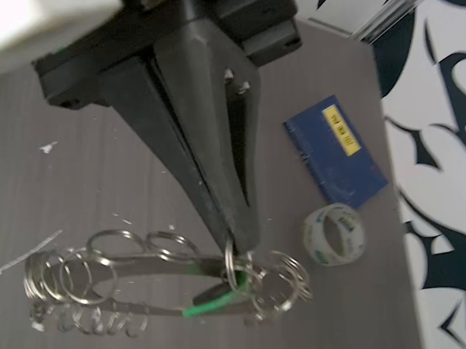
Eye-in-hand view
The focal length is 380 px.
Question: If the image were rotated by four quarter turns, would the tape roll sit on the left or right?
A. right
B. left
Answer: A

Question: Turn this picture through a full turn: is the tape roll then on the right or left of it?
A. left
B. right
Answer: B

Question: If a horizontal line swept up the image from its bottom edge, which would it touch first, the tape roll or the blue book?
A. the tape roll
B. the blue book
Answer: A

